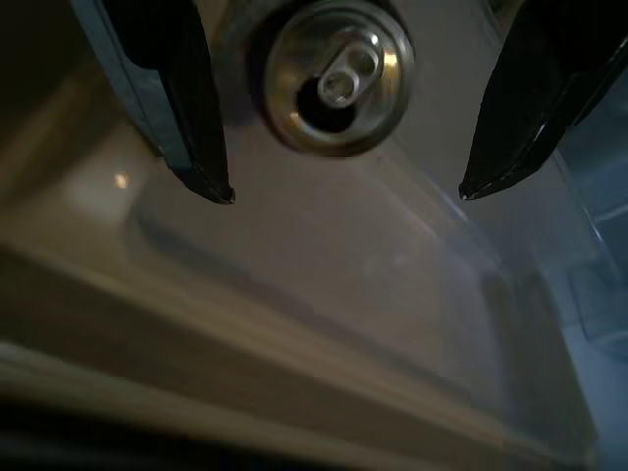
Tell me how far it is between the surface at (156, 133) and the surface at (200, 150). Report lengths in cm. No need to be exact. Roughly 1 cm.
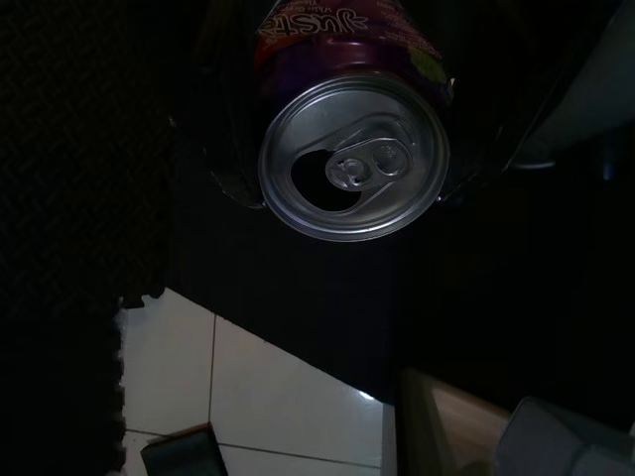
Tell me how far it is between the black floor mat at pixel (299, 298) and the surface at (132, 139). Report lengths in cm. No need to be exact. Roughly 36 cm.
